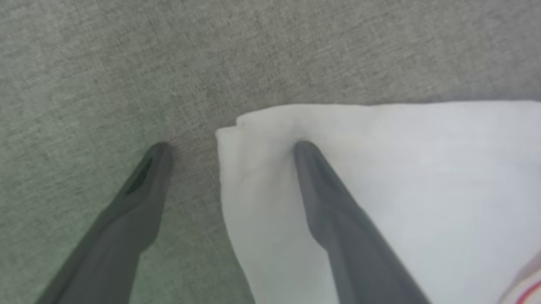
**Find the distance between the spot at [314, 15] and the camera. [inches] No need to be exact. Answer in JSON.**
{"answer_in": 4}

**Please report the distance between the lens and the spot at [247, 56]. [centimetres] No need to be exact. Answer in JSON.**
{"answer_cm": 10}

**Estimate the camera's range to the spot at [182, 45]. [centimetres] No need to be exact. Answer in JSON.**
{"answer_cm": 10}

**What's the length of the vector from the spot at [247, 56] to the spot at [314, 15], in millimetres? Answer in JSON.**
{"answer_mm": 26}

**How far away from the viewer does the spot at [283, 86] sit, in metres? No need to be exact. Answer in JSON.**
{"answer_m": 0.11}

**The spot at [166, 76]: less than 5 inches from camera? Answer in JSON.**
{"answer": true}

